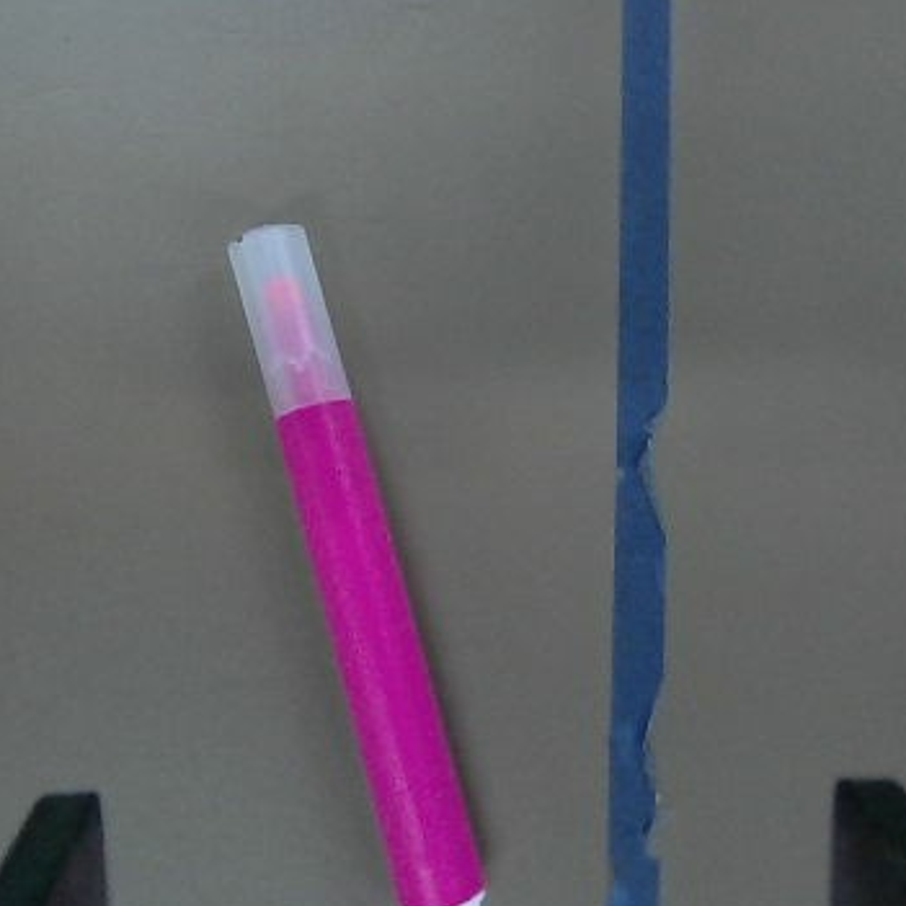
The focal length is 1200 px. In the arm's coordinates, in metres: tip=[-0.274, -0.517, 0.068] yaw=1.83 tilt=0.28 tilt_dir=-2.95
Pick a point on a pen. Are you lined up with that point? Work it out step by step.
Pen: pixel (375, 644)
Spot straight below the gripper: (433, 758)
Gap right in the picture ≈ -0.010 m
Gap up in the picture ≈ 0.020 m
Picture right, in the arm's axes = (cos(yaw), sin(yaw)) = (cos(1.83), sin(1.83)) = (-0.256, 0.967)
Picture up, in the arm's axes = (-sin(yaw), cos(yaw)) = (-0.967, -0.256)
Move = gap right × picture right + gap up × picture up = -0.010 × (-0.256, 0.967) + 0.020 × (-0.967, -0.256) = (-0.017, -0.015) m
Target = tip + move = (-0.274, -0.517) + (-0.017, -0.015) = (-0.291, -0.532) m
Distance to move = √((-0.017)² + (-0.015)²) = 0.023 m
Lined up (within 0.02 m)? 0.023 ≥ 0.02, so no
